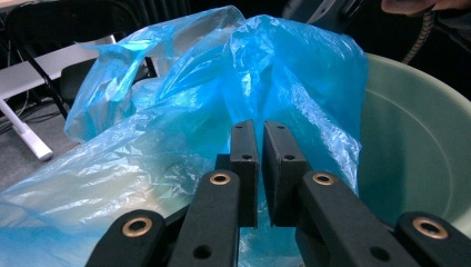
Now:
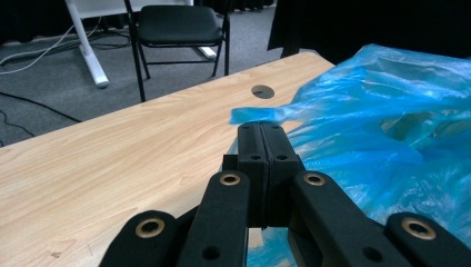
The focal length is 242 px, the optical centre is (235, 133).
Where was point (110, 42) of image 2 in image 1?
[46, 113]
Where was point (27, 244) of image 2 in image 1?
out of view
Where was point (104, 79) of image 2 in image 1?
[47, 151]
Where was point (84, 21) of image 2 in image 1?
[10, 101]
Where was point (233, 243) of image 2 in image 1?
on the gripper
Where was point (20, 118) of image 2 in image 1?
out of view
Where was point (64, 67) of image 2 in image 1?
[0, 153]
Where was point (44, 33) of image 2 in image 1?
out of view
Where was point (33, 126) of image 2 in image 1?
out of view
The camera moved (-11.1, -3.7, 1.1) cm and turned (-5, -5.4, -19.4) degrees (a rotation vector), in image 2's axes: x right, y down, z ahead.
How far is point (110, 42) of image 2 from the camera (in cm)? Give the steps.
Same point in image 1: (46, 113)
Lens distortion: small
With the camera's turn undone = (46, 113) rotated by (5, 5.4, 19.4) degrees = (96, 38)
Disparity in x = 96 - 110 = -14 px
Pixels from centre = 96 - 235 = -139 px
Depth = (focal length × move right - pixels from centre × move ahead) / disparity = (242 × (-11.1) - (-139) × 1.1) / (-14) = (-2686.2 - (-152.9)) / (-14) = -2533.3 / (-14) = 181.0 cm
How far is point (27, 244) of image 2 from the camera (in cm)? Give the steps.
Same point in image 1: out of view, so can't triangulate
Estimated depth ≈ 27.0 cm
